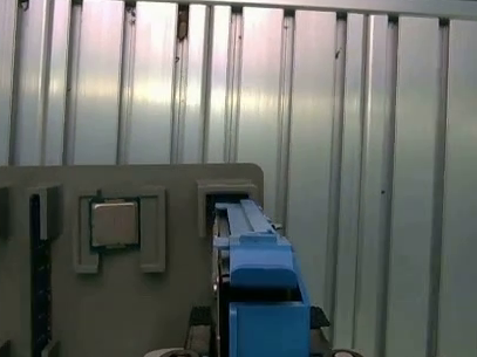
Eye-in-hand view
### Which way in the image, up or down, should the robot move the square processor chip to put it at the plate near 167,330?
Down.

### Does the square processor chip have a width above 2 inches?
No.

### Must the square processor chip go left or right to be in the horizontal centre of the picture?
Right.

